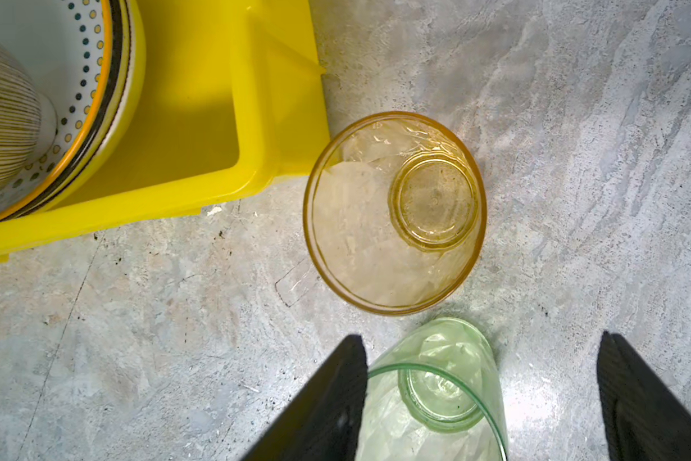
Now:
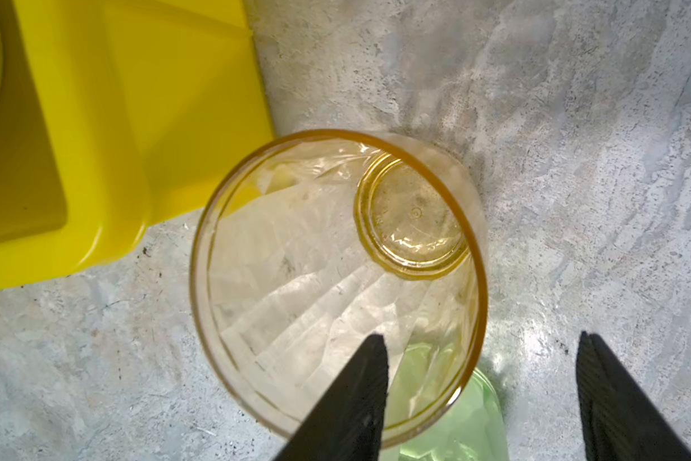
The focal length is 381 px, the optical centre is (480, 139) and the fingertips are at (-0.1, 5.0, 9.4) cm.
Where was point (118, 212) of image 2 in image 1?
[266, 162]
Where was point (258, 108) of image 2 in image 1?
[323, 124]
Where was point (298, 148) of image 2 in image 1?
[373, 127]
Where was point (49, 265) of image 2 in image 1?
[214, 191]
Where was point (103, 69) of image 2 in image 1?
[265, 78]
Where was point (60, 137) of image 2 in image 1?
[242, 111]
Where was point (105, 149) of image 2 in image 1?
[264, 122]
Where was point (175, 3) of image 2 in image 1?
[289, 46]
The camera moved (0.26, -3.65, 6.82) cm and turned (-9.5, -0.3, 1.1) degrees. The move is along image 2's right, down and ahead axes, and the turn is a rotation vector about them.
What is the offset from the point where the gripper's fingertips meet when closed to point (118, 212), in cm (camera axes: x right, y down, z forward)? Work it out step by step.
Same point in image 1: (266, 162)
Lens distortion: small
Without the rotation = (266, 162) rotated by (9.5, 0.3, -1.1) degrees = (268, 103)
Shift in x = 268 − 118 = 150 px
Pixels from centre = 268 − 480 = -212 px
Depth = (focal length × move right − pixels from centre × move ahead) / shift = (381 × 0.26 − (-212) × 6.82) / 150 = (99.06 − (-1445.84)) / 150 = 1544.9 / 150 = 10.3 cm
Right of the camera = (x − centre x) × depth / focal length = (118 − 480) × 10.3 / 381 = -9.8 cm
Down from the camera = (y − centre y) × depth / focal length = (212 − 139) × 10.3 / 381 = 2.0 cm
Offset = (right, down, depth) − fingertips = (-9.8, 2.0, 10.3) − (-0.1, 5.0, 9.4) = (-9.7, -3.0, 0.9) cm
Between the fingers? no
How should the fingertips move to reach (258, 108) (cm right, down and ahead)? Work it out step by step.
Same point in image 1: (323, 124)
Lens distortion: small
Without the rotation = (323, 124) rotated by (9.5, 0.3, -1.1) degrees = (321, 63)
Shift in x = 321 − 258 = 63 px
Pixels from centre = 321 − 480 = -159 px
Depth = (focal length × move right − pixels from centre × move ahead) / shift = (381 × 0.26 − (-159) × 6.82) / 63 = (99.06 − (-1084.38)) / 63 = 1183.44 / 63 = 18.8 cm
Right of the camera ≈ -11.1 cm
Down from the camera ≈ -1.4 cm
Offset = (right, down, depth) − fingertips = (-11.1, -1.4, 18.8) − (-0.1, 5.0, 9.4) = (-11.0, -6.4, 9.4) cm
Between the fingers? no
